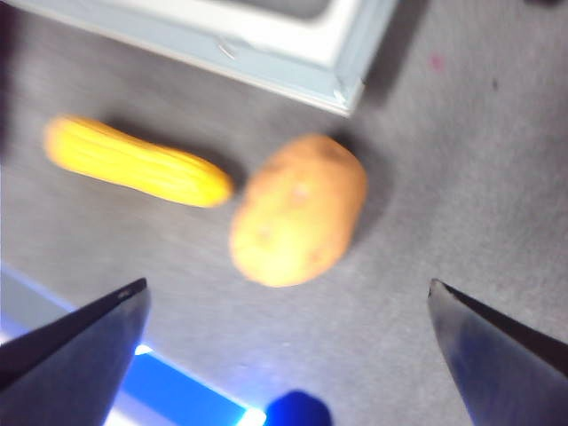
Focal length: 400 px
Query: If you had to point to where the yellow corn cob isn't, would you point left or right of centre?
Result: right
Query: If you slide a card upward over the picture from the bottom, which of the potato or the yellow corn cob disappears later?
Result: the yellow corn cob
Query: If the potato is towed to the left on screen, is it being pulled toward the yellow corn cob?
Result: yes
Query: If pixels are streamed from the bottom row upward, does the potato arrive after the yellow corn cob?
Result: no
